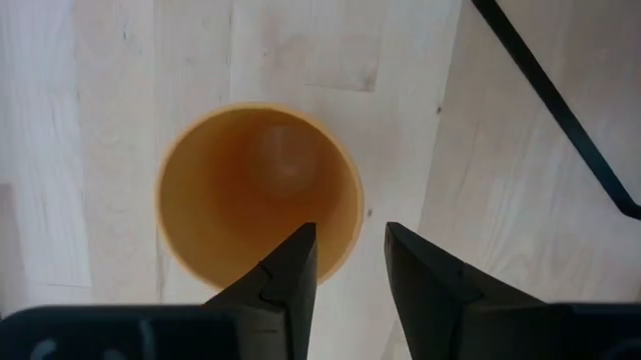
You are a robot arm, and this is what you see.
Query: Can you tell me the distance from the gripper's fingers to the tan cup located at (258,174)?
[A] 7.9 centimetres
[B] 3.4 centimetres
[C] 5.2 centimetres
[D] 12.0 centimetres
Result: D
